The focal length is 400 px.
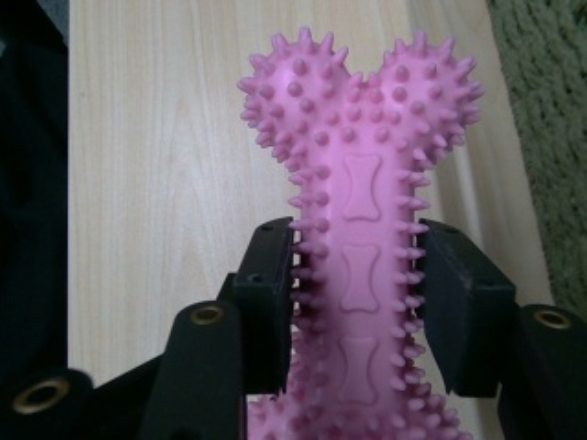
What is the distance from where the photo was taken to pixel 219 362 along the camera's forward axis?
56 mm

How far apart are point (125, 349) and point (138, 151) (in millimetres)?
107

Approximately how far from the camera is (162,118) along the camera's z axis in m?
0.23

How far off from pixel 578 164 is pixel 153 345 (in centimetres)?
21.0

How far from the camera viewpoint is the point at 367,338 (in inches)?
2.99

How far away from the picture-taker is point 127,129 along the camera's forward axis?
232mm

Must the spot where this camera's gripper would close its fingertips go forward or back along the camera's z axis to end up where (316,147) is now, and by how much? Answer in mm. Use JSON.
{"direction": "back", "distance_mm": 30}

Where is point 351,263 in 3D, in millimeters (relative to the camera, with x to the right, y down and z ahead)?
(11, 8, 77)

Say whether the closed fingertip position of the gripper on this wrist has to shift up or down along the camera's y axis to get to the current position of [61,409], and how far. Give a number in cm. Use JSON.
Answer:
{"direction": "down", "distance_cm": 1.7}

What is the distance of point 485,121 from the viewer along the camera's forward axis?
7.79 inches

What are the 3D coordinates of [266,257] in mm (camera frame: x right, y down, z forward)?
(-5, 7, 78)

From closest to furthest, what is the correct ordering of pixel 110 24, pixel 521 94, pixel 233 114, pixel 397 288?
pixel 397 288, pixel 521 94, pixel 233 114, pixel 110 24

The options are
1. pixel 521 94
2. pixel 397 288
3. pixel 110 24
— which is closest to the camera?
pixel 397 288

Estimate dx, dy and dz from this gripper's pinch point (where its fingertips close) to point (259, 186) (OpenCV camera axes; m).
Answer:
(-0.033, -0.024, 0.100)

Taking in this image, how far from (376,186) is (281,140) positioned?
0.02m

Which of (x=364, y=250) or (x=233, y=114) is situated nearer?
(x=364, y=250)

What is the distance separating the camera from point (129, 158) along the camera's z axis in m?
0.23

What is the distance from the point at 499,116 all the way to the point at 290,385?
0.588ft

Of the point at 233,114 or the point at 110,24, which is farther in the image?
the point at 110,24

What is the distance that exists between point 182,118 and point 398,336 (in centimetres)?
19.0

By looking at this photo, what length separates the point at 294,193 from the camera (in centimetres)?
20.8

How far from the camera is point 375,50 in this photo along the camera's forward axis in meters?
0.22

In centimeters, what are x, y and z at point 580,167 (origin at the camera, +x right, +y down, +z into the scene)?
(11.3, -2.1, 15.0)

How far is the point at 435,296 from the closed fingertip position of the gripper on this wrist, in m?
0.04

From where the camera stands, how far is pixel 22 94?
0.33m

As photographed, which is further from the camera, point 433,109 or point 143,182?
point 143,182

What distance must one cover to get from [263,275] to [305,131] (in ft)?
0.10
